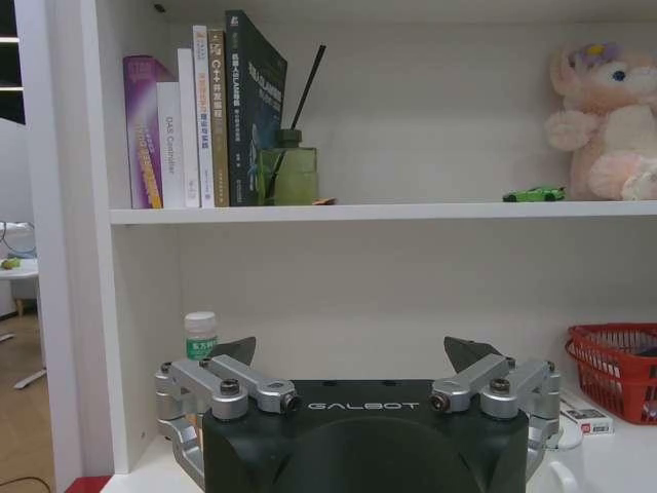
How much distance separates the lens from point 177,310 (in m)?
0.714

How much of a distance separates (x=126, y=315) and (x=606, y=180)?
697mm

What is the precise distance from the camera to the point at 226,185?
54.1 cm

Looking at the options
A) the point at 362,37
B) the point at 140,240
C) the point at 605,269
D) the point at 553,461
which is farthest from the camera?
the point at 605,269

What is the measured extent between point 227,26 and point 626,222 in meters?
0.713

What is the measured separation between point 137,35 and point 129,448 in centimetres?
57.0

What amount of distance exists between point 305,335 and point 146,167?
0.397 metres

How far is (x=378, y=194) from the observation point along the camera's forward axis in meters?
0.734

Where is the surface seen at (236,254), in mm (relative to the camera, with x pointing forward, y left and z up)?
(737, 170, -3)

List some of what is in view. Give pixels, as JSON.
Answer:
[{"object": "white-capped bottle", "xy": [200, 336]}]

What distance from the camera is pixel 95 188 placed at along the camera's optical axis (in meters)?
0.485

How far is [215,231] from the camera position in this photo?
732 mm

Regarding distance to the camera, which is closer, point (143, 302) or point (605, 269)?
point (143, 302)

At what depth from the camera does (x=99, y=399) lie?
76.5cm

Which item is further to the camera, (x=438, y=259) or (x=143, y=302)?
(x=438, y=259)

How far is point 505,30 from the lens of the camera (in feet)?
2.333

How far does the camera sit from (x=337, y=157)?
0.727 meters

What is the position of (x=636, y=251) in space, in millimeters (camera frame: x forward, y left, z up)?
(759, -581, 2)
